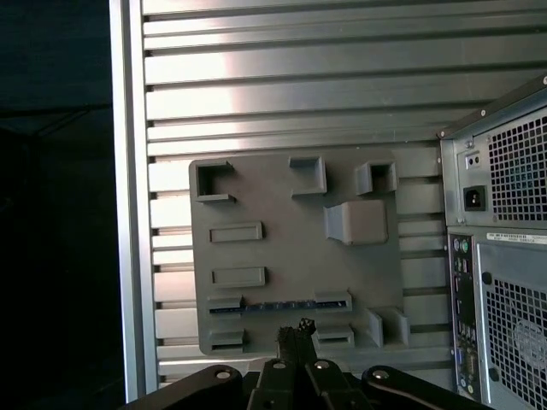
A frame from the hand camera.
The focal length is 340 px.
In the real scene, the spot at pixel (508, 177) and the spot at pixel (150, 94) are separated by 35.9 cm, point to point.
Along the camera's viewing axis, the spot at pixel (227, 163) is 33.7 cm out.
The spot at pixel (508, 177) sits 27.5 cm from the camera.
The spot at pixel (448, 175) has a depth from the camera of 35.4 cm.
